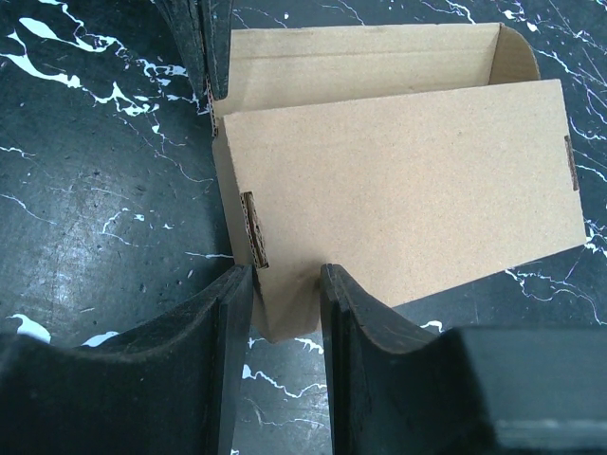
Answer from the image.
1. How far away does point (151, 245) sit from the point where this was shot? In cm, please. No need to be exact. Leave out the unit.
18
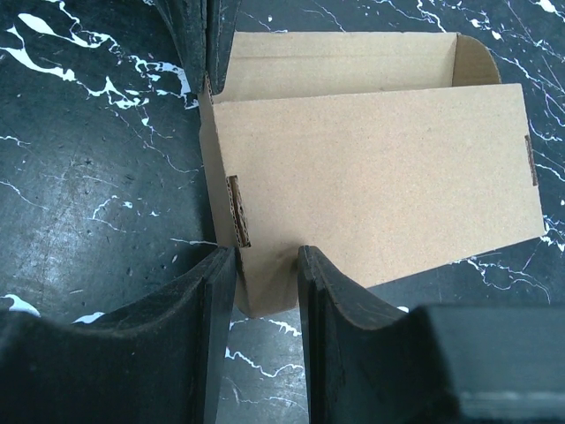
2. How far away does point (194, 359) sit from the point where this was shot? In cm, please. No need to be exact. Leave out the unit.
8
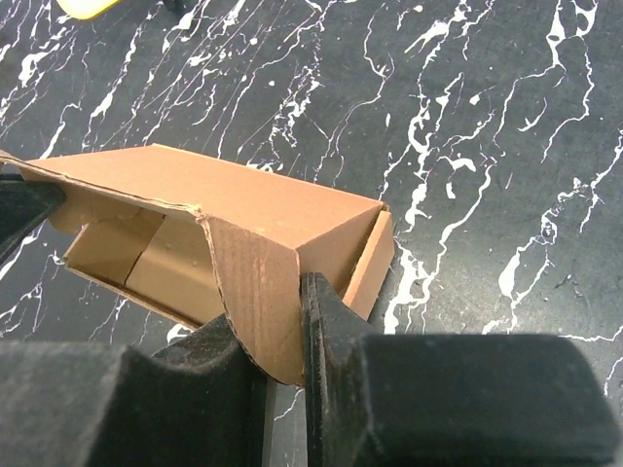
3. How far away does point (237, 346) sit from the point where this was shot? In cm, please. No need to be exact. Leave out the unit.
8
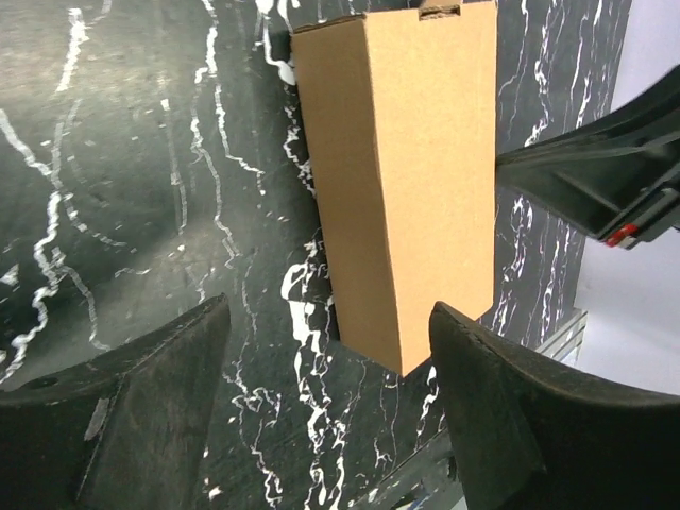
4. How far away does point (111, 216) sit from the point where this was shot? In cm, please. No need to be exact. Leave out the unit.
16
